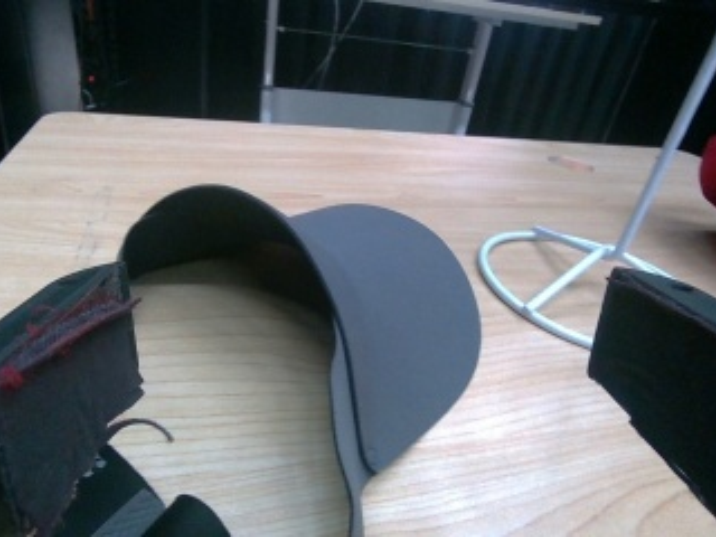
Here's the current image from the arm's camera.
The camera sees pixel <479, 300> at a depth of 28.1 cm.
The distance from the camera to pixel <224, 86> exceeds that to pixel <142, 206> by 137.7 cm.
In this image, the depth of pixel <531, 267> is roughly 32.8 cm.
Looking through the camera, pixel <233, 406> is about 18.5 cm away.
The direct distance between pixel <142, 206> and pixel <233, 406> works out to 18.6 cm.
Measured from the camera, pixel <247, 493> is 15.6 cm away.
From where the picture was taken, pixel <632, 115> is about 149.0 cm away.
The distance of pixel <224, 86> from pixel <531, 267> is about 161.8 cm.
